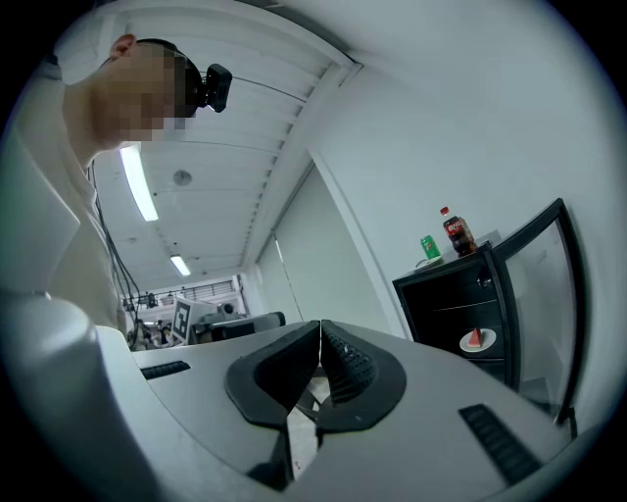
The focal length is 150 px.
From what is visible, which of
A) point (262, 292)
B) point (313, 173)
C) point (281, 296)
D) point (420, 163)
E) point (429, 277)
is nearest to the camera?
point (429, 277)

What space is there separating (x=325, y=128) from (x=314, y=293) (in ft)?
6.361

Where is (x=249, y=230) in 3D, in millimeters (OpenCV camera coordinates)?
(-1579, -460, 3142)

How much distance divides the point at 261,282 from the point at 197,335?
4.089m

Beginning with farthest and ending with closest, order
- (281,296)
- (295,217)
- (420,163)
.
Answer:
(281,296) > (295,217) > (420,163)

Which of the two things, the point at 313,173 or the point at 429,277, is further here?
the point at 313,173

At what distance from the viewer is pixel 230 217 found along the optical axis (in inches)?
98.90

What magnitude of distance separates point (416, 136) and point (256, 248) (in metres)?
3.555

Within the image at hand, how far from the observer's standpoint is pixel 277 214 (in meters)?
2.508

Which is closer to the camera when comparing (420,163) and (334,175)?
(420,163)

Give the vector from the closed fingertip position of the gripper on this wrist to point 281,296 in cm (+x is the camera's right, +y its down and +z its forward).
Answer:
(-74.8, 86.0, 274.7)

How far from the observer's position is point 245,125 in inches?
49.02

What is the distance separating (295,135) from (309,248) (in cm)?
143.0

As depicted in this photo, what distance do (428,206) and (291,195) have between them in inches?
73.98

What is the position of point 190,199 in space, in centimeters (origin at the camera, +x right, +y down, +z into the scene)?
(-194.0, -78.1, 174.9)

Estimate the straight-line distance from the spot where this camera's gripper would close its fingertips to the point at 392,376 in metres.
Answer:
0.069

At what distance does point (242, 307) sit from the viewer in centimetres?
459.7

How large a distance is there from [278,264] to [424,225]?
2497 millimetres

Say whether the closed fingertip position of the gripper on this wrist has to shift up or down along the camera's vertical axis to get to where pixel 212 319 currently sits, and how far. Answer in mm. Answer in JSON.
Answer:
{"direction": "down", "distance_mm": 50}

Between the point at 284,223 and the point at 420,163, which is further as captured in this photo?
the point at 284,223

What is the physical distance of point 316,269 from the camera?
6.108 ft

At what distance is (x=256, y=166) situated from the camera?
182.4 centimetres

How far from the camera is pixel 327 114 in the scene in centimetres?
117.4

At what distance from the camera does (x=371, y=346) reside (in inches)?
2.91

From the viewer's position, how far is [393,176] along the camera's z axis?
84.1 cm

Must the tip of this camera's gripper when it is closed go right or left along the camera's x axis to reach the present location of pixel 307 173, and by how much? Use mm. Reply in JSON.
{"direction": "left", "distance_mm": 152}

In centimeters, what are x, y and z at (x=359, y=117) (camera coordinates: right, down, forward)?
(32.1, -108.2, 92.9)
